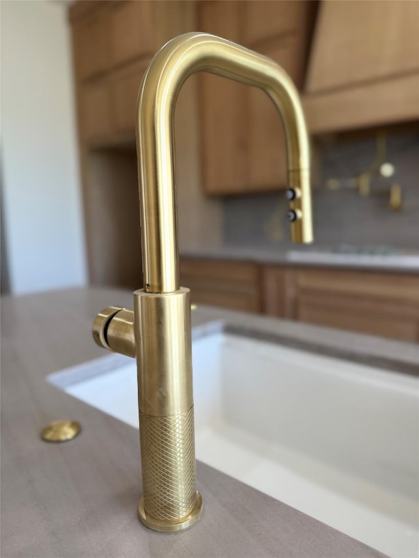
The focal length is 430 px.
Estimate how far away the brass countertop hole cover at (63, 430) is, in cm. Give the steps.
Edges: (40, 434), (81, 429)
Physical span ≈ 4.3 cm
Span in the image = sqrt((81 - 40)^2 + (434 - 429)^2) = 41 px
Distance = focal length * physical span / span in the image = 430 * 4.3 / 41 = 45.1 cm
